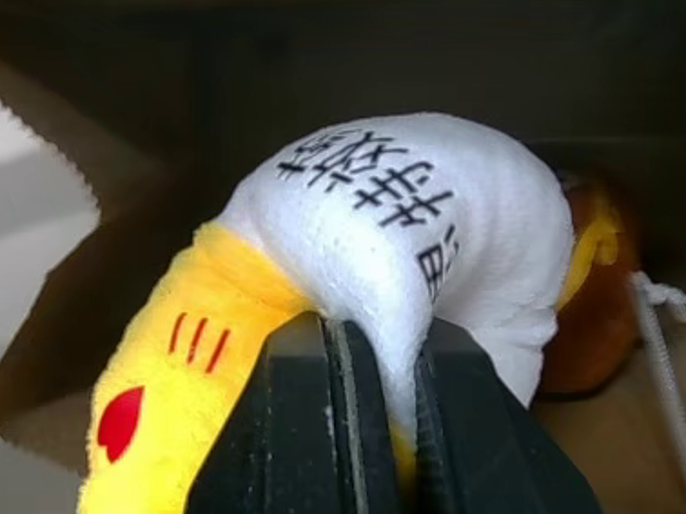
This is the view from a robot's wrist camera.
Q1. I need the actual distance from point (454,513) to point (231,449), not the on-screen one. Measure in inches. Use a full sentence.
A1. The actual distance between point (454,513) and point (231,449) is close to 0.9 in.

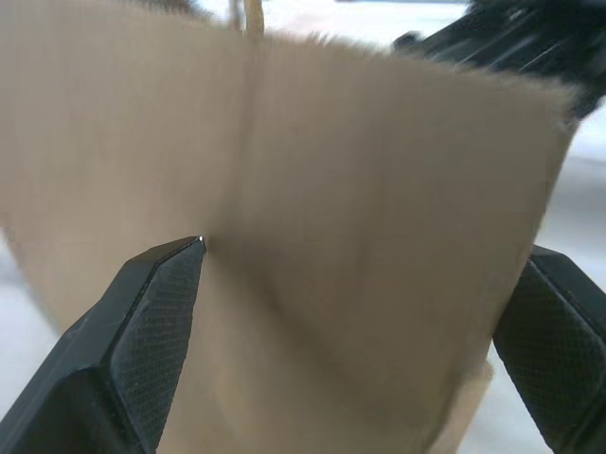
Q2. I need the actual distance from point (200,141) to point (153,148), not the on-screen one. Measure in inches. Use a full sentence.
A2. The actual distance between point (200,141) and point (153,148) is close to 0.7 in.

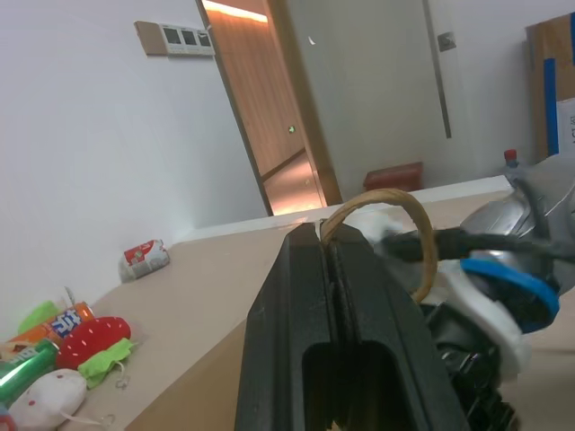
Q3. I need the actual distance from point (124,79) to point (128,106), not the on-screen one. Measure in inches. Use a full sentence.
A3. The actual distance between point (124,79) and point (128,106) is close to 2.7 in.

